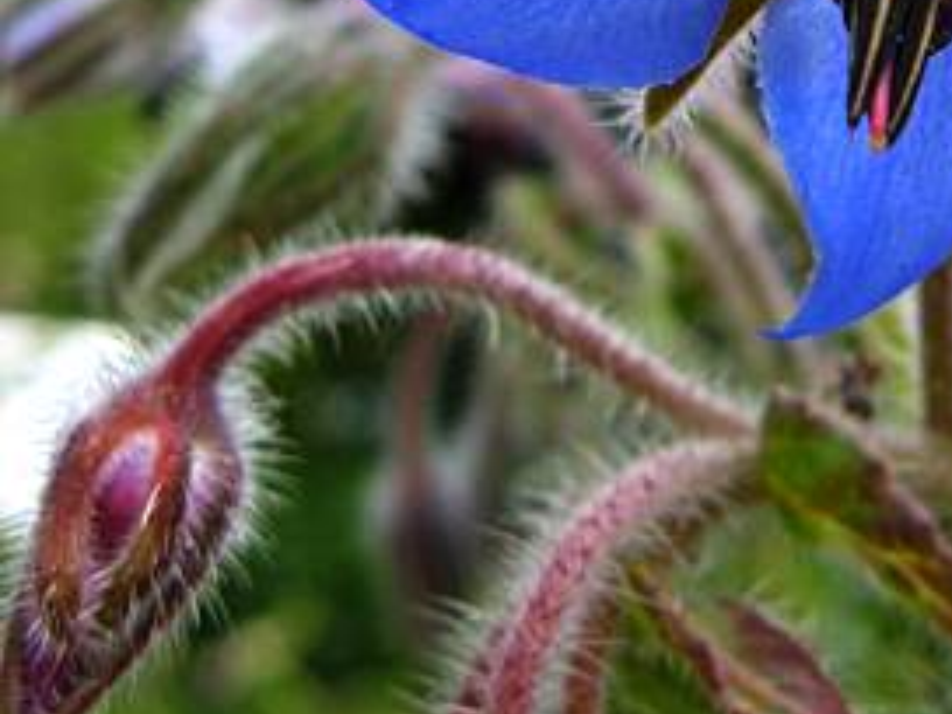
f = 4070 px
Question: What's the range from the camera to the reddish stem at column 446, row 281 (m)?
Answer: 0.106 m or so.

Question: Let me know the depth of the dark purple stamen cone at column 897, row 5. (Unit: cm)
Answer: Around 8.8 cm.

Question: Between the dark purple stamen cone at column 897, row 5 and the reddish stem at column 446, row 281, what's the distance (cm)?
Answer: Estimated: 2.2 cm.

